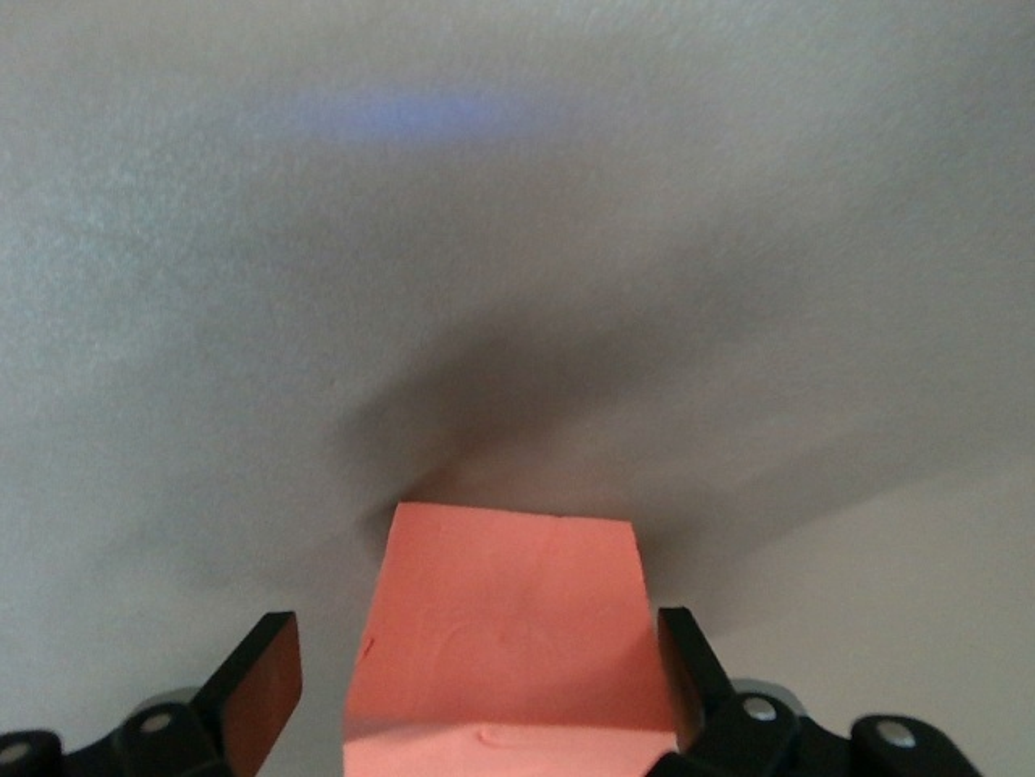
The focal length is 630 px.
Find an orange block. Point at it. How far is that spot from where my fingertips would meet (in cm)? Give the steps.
Where the fingertips would meet: pixel (480, 619), depth ≈ 16.4 cm
Orange block: pixel (508, 659), depth ≈ 12.8 cm
Forward = object depth - fingertip depth = 12.8 - 16.4 = -3.6 cm
Right of the fingertips ≈ 0.8 cm
Down from the fingertips ≈ -0.5 cm
Distance = √(forward² + right² + down²) = √((-3.6)² + 0.8² + (-0.5)²) = 3.7 cm
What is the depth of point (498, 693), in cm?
12.2
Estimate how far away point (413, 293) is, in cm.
13.6
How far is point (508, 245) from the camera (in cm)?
13.1
